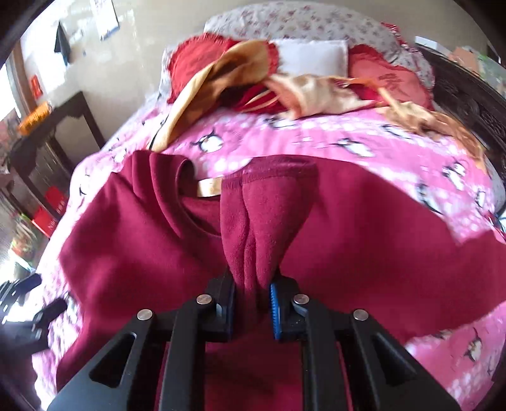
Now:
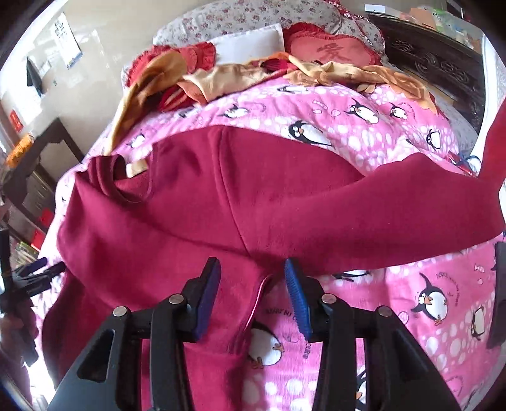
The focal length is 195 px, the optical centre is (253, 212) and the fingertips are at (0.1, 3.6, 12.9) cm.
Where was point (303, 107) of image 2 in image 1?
[415, 160]
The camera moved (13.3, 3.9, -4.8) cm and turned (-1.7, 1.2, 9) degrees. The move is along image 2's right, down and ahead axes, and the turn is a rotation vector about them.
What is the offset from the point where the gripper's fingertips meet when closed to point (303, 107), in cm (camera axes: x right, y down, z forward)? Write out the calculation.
Same point in image 1: (415, 160)
Lens distortion: too large to triangulate
Depth ≈ 24.4 cm
Right of the camera ≈ 7.1 cm
Down from the camera ≈ -15.2 cm
Offset = (right, down, depth) − fingertips = (7.1, -15.2, 24.4) − (0.1, 3.6, 12.9) = (7.0, -18.8, 11.5) cm
Would the fingertips close on that exact spot? no
